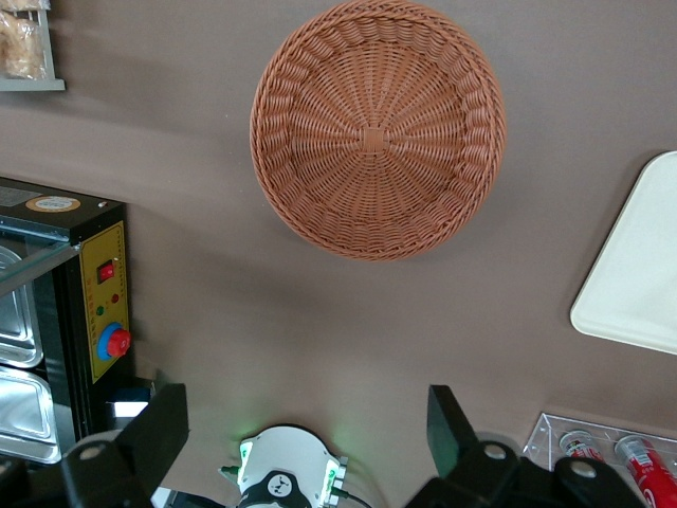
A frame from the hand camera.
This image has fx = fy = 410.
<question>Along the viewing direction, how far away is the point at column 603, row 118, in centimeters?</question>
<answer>48.3 cm</answer>
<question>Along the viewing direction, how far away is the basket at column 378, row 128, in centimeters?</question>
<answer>50.4 cm</answer>
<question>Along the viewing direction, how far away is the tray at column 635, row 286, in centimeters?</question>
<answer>55.9 cm</answer>
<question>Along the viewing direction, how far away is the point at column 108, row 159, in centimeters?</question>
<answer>57.6 cm</answer>
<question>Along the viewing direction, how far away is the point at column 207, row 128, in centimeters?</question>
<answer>54.3 cm</answer>
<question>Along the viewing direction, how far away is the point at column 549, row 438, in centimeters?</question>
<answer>67.7 cm</answer>
